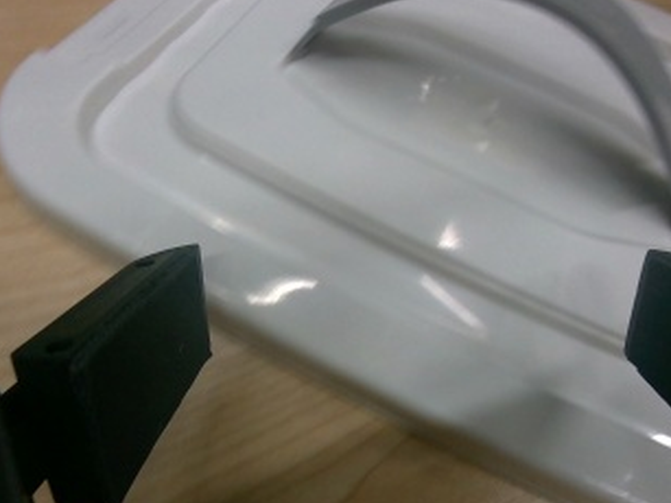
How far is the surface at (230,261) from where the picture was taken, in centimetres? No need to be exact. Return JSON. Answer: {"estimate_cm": 13}
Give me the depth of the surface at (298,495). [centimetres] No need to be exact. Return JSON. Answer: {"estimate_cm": 11}
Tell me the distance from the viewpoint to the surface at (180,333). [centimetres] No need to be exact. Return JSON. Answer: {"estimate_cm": 8}
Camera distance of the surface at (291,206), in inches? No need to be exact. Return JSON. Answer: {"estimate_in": 5}
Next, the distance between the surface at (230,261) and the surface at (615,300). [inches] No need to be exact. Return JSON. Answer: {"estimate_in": 4}
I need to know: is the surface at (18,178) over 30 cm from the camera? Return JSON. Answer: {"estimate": false}
